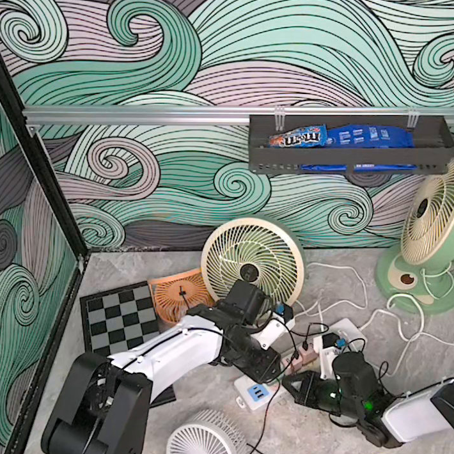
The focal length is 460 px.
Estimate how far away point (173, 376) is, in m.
0.587
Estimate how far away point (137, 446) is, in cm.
51.7
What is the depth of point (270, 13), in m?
0.844
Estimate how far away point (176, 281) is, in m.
1.048
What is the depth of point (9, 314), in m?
0.960
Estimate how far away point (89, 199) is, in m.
1.154
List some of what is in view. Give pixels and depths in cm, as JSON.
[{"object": "blue candy packet", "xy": [350, 135], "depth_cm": 93.2}, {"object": "white cable of round fan", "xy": [319, 308], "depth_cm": 109.8}, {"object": "black cable of white fan", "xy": [258, 448], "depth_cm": 89.2}, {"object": "green pedestal desk fan", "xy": [446, 226], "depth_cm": 88.2}, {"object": "cream green round fan", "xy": [242, 252], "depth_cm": 100.1}]
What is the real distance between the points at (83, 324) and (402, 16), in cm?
89.0
